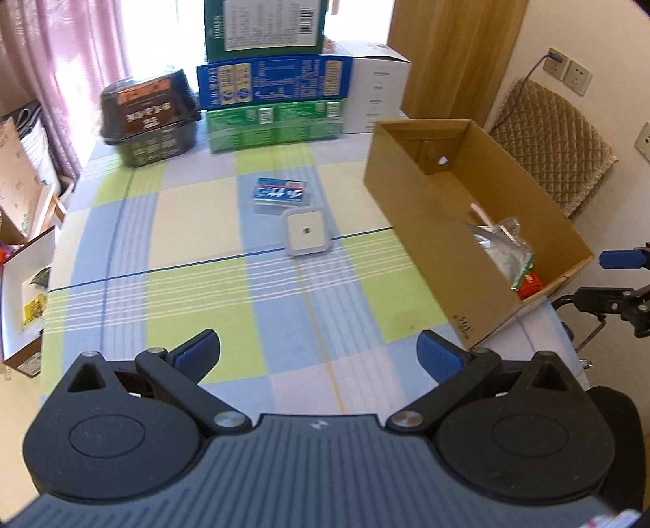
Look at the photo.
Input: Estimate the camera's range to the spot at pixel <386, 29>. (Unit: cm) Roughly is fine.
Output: It's 57 centimetres away.
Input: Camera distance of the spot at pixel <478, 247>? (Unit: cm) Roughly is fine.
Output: Roughly 28 centimetres from the viewpoint.
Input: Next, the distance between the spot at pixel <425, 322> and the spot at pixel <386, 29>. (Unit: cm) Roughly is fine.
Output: Best guess: 68 centimetres.
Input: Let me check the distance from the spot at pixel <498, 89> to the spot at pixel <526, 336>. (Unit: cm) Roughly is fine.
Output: Around 89 centimetres, point to point.
